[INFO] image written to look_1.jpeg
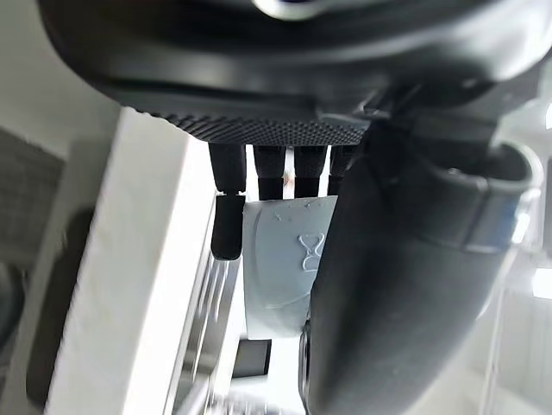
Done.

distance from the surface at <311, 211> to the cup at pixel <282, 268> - 28 millimeters
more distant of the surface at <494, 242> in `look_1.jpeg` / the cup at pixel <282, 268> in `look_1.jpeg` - the cup at pixel <282, 268> in `look_1.jpeg`
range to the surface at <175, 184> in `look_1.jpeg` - 209 millimeters
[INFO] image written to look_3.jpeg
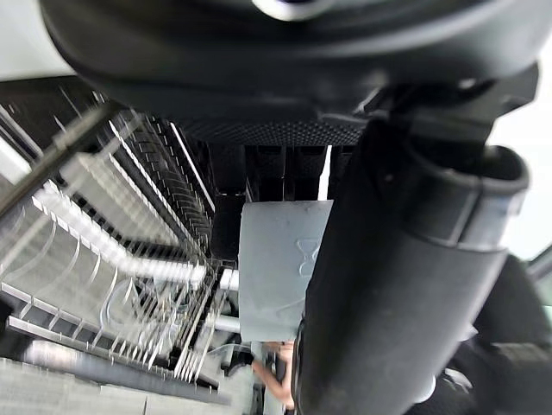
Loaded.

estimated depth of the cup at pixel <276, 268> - 103 millimeters
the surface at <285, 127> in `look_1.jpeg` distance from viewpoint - 77 millimeters
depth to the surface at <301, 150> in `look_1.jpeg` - 122 millimeters
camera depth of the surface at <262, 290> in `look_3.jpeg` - 104 millimeters
